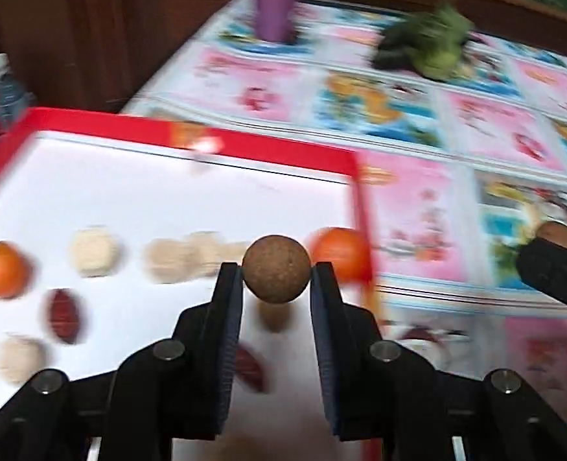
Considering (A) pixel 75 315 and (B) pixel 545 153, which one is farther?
(B) pixel 545 153

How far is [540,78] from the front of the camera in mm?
468

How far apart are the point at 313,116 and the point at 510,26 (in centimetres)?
116.0

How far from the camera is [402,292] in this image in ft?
0.754

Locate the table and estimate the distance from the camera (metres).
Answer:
(523, 131), 0.368 metres

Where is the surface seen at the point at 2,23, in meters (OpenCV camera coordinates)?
(-1.089, -0.752, 1.090)

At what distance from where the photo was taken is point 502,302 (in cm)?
22.6

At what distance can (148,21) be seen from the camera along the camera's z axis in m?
1.227

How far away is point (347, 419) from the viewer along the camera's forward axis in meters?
0.070

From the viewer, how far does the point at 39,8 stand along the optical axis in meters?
1.045

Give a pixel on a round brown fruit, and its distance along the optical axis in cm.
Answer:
[275,279], 11.6 cm

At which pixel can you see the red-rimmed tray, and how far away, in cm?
[173,144], 27.3 cm

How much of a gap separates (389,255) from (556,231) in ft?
0.417

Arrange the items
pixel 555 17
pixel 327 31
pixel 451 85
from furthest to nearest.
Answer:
pixel 555 17, pixel 327 31, pixel 451 85

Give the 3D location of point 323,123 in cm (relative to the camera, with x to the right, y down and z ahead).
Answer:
(3.6, -9.4, 34.4)

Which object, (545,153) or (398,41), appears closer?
(545,153)

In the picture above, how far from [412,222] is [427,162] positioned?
0.251 ft

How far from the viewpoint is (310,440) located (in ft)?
0.538

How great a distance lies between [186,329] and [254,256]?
3.4 cm

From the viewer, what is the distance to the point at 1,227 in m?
0.212
